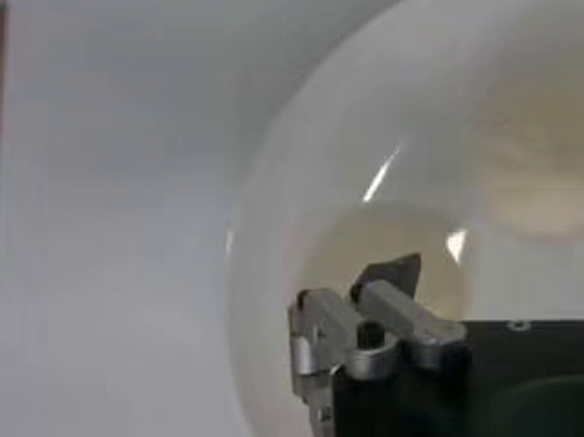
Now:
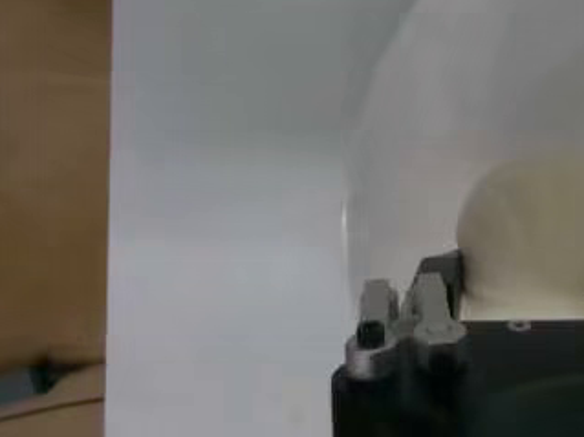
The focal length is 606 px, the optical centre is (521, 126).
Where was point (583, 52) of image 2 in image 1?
[445, 129]
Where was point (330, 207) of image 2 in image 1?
[217, 266]
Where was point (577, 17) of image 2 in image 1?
[440, 100]
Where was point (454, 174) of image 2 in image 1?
[332, 235]
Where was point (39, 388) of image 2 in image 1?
out of view
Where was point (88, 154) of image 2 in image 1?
out of view
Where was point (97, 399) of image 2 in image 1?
out of view
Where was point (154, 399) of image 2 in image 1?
out of view
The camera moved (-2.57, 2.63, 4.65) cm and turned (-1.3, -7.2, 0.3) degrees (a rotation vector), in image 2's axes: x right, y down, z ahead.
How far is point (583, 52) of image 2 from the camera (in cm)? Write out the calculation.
Same point in image 1: (445, 129)
Lens distortion: small
With the camera's turn undone = (445, 129) rotated by (1.3, 7.2, -0.3) degrees = (522, 115)
Disparity in y = 115 - 52 = 63 px
Pixels from centre = 115 - 126 = -11 px
Depth = (focal length * move down - pixels from centre * move ahead) / disparity = (606 * 2.63 - (-11) * 4.65) / 63 = (1593.78 - (-51.15)) / 63 = 1644.93 / 63 = 26.1 cm
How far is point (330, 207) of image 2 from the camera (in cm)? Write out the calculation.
Same point in image 1: (217, 266)
Lens distortion: small
With the camera's turn undone = (217, 266) rotated by (1.3, 7.2, -0.3) degrees = (309, 246)
Disparity in y = 246 - 207 = 39 px
Pixels from centre = 246 - 126 = 120 px
Depth = (focal length * move down - pixels from centre * move ahead) / disparity = (606 * 2.63 - 120 * 4.65) / 39 = (1593.78 - 558) / 39 = 1035.78 / 39 = 26.6 cm
